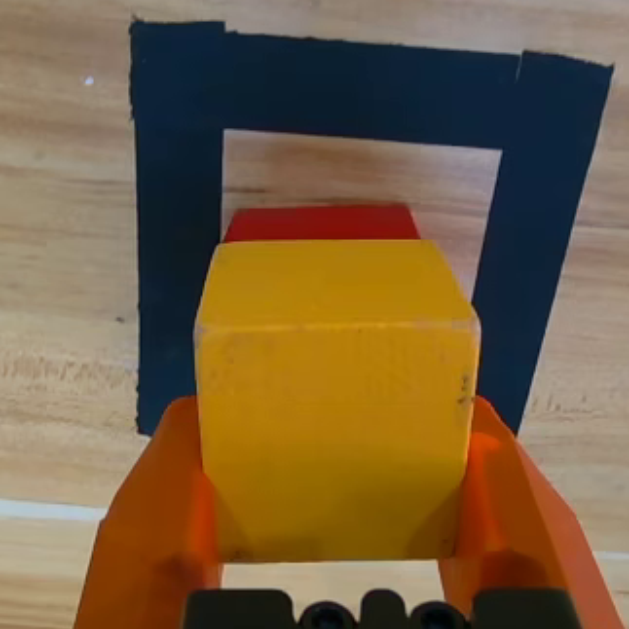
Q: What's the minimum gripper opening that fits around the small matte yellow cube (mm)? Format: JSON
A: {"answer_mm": 39}
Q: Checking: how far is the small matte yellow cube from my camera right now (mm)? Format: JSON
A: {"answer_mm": 106}
